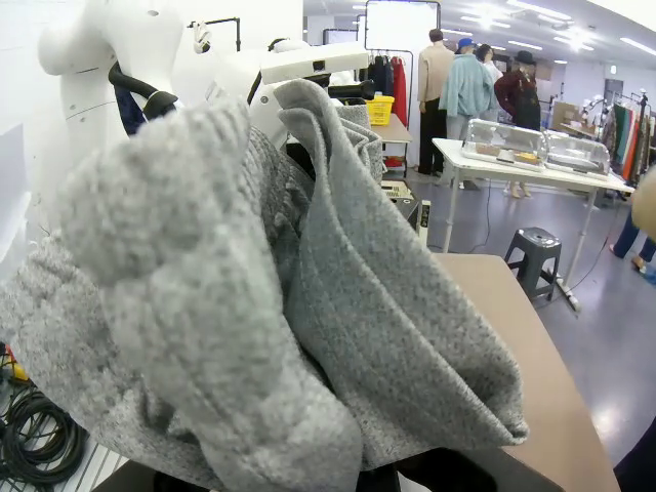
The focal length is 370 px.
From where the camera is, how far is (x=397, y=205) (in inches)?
73.23

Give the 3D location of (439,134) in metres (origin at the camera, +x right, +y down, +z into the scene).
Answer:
(1.218, -1.335, 3.817)

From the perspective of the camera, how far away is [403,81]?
357.6 centimetres

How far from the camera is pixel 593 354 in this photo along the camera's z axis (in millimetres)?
1619

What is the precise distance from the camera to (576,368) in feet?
5.074

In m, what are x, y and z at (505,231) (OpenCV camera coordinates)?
(1.540, -0.220, 2.974)

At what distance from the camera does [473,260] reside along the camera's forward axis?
84.7cm

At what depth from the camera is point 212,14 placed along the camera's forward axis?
2.718m

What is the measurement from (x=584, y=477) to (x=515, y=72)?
3.864 m

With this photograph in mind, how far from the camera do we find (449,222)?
2.080 metres

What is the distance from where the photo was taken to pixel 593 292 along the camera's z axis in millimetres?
2123

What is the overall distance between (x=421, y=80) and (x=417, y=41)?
651 millimetres

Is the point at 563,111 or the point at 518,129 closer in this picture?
the point at 518,129

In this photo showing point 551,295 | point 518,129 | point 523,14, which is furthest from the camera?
point 523,14

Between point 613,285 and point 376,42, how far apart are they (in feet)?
11.522

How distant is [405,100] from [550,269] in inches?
93.90

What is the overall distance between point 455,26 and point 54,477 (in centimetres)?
625.8

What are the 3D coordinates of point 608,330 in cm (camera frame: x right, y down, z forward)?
(169.8, 44.9, 176.9)

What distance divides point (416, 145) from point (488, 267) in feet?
12.458

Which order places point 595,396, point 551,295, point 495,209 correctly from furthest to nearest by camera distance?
point 495,209
point 551,295
point 595,396

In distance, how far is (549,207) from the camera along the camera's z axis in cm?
349.4

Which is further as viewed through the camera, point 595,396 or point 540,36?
point 540,36

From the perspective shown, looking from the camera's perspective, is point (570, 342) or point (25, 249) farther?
point (570, 342)
